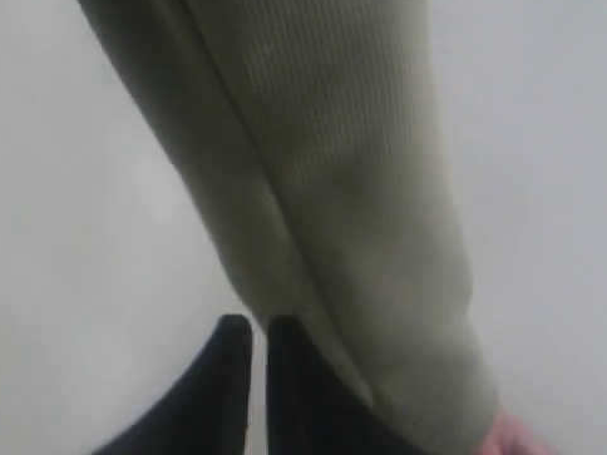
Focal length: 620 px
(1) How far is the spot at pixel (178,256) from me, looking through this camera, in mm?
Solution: Close to 624 mm.
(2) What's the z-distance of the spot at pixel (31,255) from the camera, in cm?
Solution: The camera is 62.1 cm from the spot at pixel (31,255).
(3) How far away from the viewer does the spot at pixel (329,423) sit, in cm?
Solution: 7.8 cm.
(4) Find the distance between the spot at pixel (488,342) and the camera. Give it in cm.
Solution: Somewhere near 67.3 cm.
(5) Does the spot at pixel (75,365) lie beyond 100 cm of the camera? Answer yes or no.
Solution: No
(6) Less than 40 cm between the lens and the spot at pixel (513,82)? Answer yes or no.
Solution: No
